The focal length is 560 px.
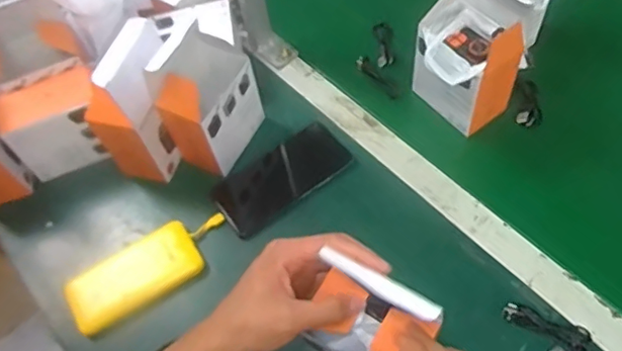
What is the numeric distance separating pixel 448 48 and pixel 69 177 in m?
0.463

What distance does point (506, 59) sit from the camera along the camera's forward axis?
1.879 feet

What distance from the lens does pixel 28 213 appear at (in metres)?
0.653

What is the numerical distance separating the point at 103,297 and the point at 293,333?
251mm

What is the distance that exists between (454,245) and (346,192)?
12.9cm

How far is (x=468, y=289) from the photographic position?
0.563 m

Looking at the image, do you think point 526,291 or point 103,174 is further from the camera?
point 103,174

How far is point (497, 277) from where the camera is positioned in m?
0.563

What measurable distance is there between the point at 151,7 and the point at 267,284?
454 mm

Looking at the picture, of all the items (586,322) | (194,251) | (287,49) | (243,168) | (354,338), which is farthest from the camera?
(287,49)

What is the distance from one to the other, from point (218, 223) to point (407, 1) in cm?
40.7

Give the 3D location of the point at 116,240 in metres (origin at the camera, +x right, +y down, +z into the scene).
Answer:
(-0.215, 0.072, 0.614)

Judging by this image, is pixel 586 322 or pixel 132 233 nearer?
pixel 586 322

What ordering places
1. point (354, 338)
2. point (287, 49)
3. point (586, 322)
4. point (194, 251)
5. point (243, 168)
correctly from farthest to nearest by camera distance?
point (287, 49) > point (243, 168) > point (194, 251) > point (586, 322) > point (354, 338)

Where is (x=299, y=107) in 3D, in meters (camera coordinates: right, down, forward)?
(-0.014, -0.083, 0.688)

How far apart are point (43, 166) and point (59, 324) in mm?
193

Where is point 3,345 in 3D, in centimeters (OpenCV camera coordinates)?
(-63.4, 35.1, 113.8)

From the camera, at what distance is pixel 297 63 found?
728 millimetres

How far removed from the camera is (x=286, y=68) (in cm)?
72.5

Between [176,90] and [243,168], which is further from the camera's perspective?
[243,168]

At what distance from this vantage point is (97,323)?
563 millimetres

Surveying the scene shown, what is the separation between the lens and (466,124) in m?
0.647

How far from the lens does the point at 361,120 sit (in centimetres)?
67.8
